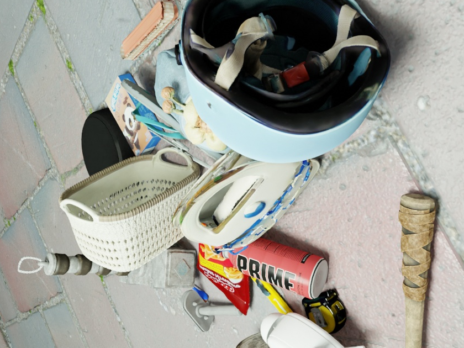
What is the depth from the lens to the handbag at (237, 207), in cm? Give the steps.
Edge pixels: (173, 221), (319, 165)
Real size across the view ≈ 21.5 cm
Size in the image = √((319 − 173)² + (221 − 165)²) = 156 px
Focal length ≈ 510 px
Distance from the camera = focal length × real size ÷ size in the image = 510 × 21.5 ÷ 156 = 70.3 cm
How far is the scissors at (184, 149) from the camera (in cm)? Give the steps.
Edge pixels: (148, 126), (210, 168)
Real size across the view ≈ 12.9 cm
Size in the image = √((210 − 148)² + (168 − 126)²) = 75 px
Distance from the camera = focal length × real size ÷ size in the image = 510 × 12.9 ÷ 75 = 87.7 cm
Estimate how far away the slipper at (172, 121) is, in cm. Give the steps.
Edge pixels: (122, 81), (220, 157)
Real size across the view ≈ 21.8 cm
Size in the image = √((220 − 122)² + (157 − 81)²) = 124 px
Distance from the camera = focal length × real size ÷ size in the image = 510 × 21.8 ÷ 124 = 89.7 cm
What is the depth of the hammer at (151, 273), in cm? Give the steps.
Edge pixels: (17, 268), (196, 268)
Real size across the view ≈ 34.3 cm
Size in the image = 196 − 17 = 179 px
Distance from the camera = focal length × real size ÷ size in the image = 510 × 34.3 ÷ 179 = 97.7 cm
